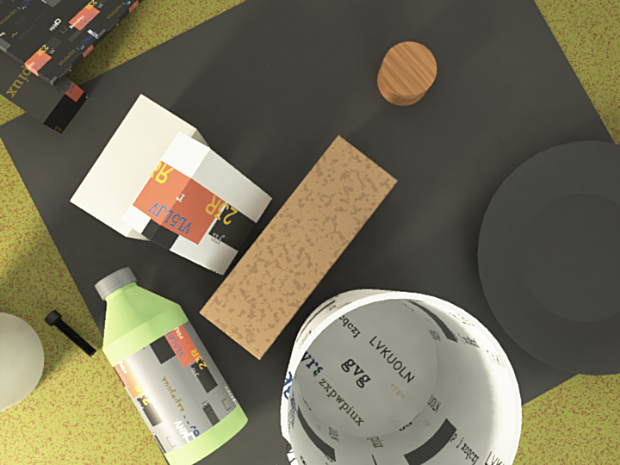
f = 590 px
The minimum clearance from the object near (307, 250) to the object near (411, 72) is 6.2 centimetres.
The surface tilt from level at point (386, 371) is 0°.
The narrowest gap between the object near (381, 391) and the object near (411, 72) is 16.3 centimetres.
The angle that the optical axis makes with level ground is 86°.
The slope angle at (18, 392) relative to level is 90°.
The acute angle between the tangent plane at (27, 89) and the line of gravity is 90°.
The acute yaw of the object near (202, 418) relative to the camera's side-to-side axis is 58°.
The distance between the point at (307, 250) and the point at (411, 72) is 17.3 centimetres.
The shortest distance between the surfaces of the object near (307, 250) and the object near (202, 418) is 1.4 centimetres.
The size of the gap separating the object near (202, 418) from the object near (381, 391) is 4.1 centimetres.
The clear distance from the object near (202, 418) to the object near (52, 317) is 2.4 centimetres.
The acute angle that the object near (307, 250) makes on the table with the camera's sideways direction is 52°.
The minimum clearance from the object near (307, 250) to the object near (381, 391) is 1.1 centimetres.
